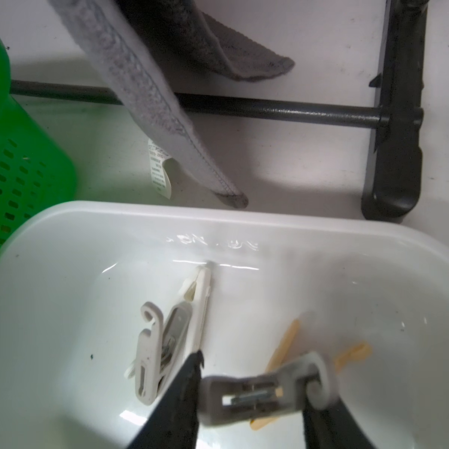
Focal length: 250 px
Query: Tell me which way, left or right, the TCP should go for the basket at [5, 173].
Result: left
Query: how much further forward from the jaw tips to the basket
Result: 3.1 inches
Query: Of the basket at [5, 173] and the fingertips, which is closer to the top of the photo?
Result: the basket at [5, 173]
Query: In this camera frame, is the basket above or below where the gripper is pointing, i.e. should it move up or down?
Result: up
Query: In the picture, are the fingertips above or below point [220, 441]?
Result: above
